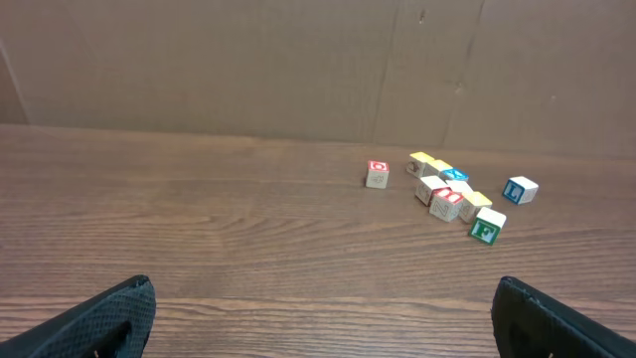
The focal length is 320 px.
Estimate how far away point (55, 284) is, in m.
0.287
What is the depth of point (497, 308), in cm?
8.7
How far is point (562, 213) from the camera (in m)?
0.466
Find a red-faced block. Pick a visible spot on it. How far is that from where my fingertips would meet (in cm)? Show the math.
Where the fingertips would meet: at (315, 294), depth ≈ 9.5 cm
Red-faced block: at (377, 174), depth ≈ 47.2 cm
Forward = object depth - fingertip depth = 47.2 - 9.5 = 37.7 cm
Right of the fingertips ≈ 8.5 cm
Down from the fingertips ≈ -4.2 cm
Straight-line distance = √(forward² + right² + down²) = √(37.7² + 8.5² + (-4.2)²) = 38.9 cm
